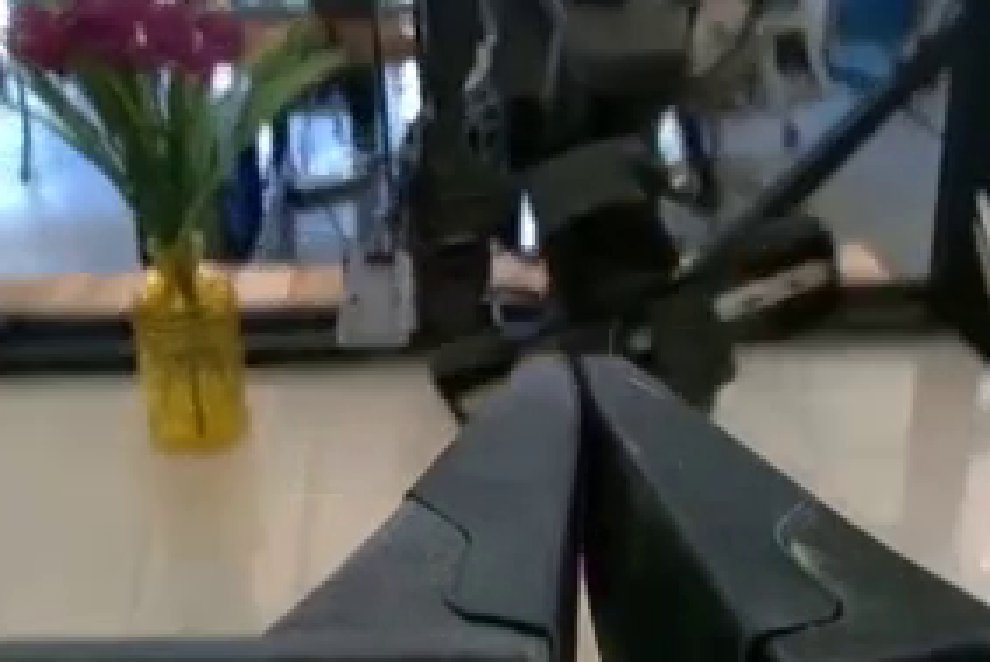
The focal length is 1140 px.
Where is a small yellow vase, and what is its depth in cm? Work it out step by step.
Location: (187, 320)
Endpoints: (182, 254), (197, 450)
Size in the image = √((197 − 182)² + (450 − 254)²) = 197 px
Physical size ≈ 12.2 cm
Distance from the camera = focal length × physical size / size in the image = 1140 × 12.2 / 197 = 70.6 cm
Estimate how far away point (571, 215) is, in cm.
48.3
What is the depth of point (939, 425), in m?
0.708
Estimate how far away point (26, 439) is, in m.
0.713
